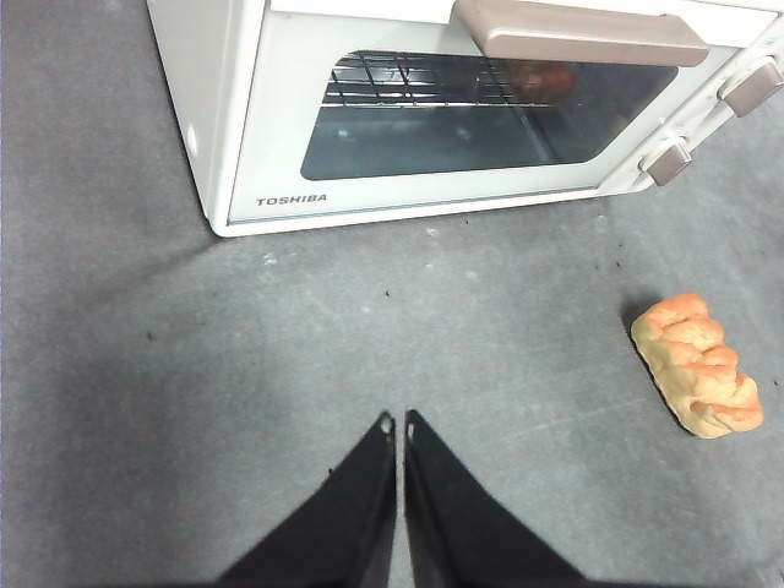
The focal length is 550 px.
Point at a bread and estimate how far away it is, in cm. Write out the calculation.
Position in the image: (714, 401)
Endpoints: (658, 302), (733, 430)
Size in pixels = √((733 - 658)² + (430 - 302)²) = 148 px
Physical size ≈ 10.1 cm
Distance from the camera = focal length × physical size / size in pixels = 550 × 10.1 / 148 = 37.5 cm
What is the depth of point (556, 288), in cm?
43.3
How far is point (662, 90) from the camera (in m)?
0.358
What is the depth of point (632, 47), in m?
0.245
